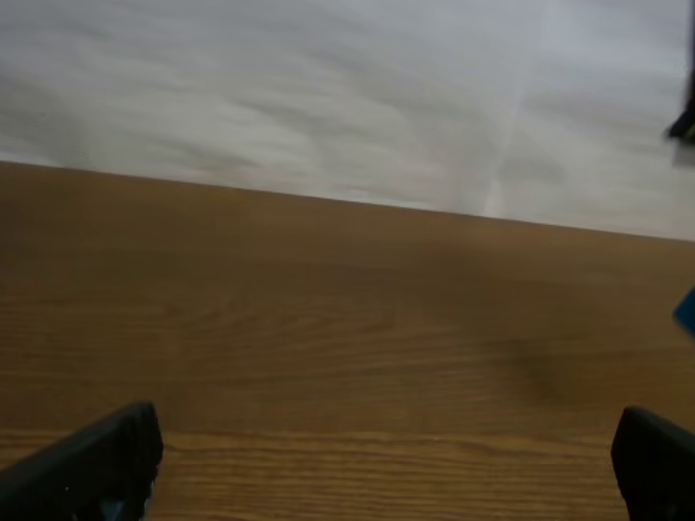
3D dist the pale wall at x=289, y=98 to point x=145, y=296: 299 mm.
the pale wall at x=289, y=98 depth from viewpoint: 577 mm.
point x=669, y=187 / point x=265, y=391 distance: 656 mm.
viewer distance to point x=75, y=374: 329 mm.
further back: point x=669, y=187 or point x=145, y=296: Point x=669, y=187.
